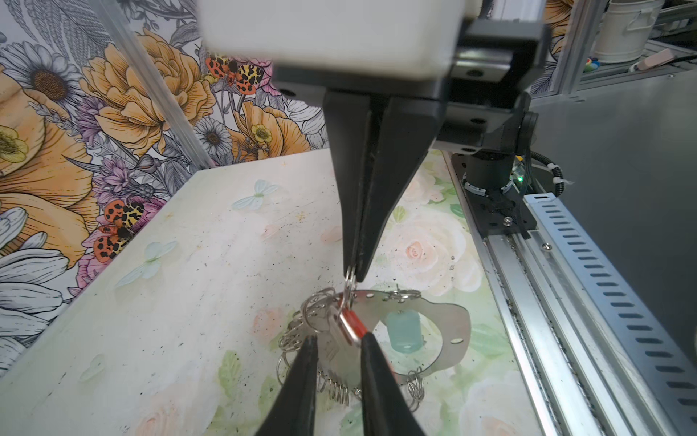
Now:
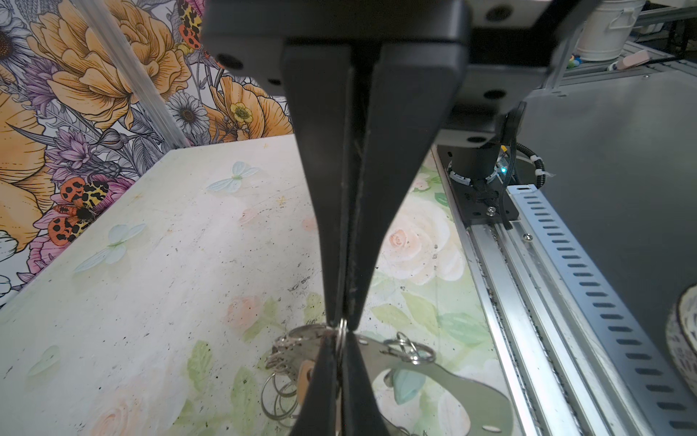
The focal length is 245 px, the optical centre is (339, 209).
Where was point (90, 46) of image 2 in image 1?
[129, 83]
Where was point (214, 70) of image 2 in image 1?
[236, 96]
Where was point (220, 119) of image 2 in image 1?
[242, 140]
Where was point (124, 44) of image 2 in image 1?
[158, 78]
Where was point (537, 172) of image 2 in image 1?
[555, 180]
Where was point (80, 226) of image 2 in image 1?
[119, 244]
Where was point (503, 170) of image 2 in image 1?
[520, 179]
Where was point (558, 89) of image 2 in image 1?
[575, 94]
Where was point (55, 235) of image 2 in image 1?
[99, 252]
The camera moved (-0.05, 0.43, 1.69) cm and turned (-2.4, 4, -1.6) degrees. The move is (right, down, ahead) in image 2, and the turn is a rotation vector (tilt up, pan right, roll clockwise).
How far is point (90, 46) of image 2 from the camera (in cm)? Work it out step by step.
Match in image 1: (129, 83)
Lens distortion: small, but non-square pixels can throw off triangulation
Depth by eye ≈ 56.9 cm
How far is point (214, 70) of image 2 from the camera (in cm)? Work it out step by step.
Match in image 1: (236, 96)
Lens distortion: small, but non-square pixels can throw off triangulation
Depth by eye ≈ 64.2 cm
